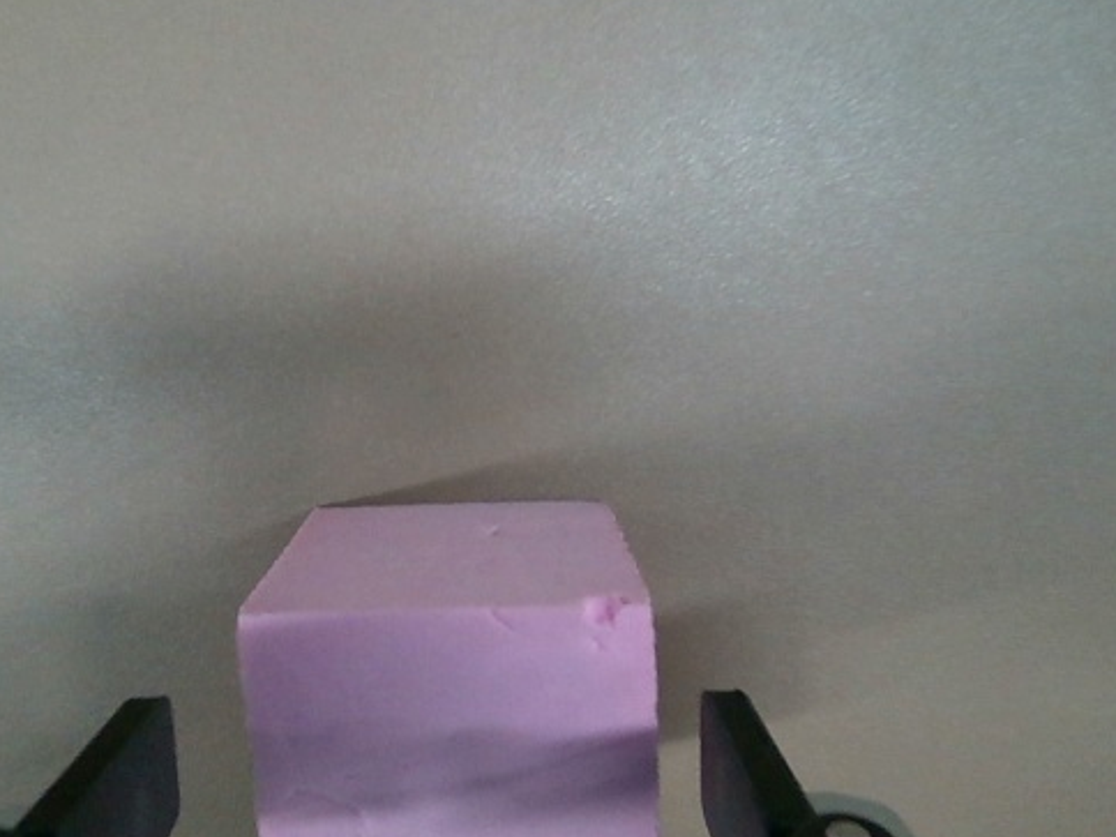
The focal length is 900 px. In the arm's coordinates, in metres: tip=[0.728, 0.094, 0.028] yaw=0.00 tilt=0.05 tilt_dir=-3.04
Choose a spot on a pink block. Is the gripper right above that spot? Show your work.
Pink block: pixel (443, 734)
Spot straight below the gripper: (439, 704)
Gap right in the picture ≈ 0.003 m
Gap up in the picture ≈ 0.008 m (measured parallel to the ground, though from here the point appears below the landing spot)
Picture right, in the arm's axes = (cos(yaw), sin(yaw)) = (cos(0.00), sin(0.00)) = (1.000, 0.000)
Picture up, in the arm's axes = (-sin(yaw), cos(yaw)) = (0.000, 1.000)
Move = gap right * picture right + gap up * picture up = 0.003 * (1.000, 0.000) + 0.008 * (0.000, 1.000) = (0.003, 0.008) m
Target = tip + move = (0.728, 0.094) + (0.003, 0.008) = (0.731, 0.102) m
Distance to move = sqrt(0.003^2 + 0.008^2) = 0.009 m
Lined up (within 0.02 m)? 0.009 < 0.02, so yes
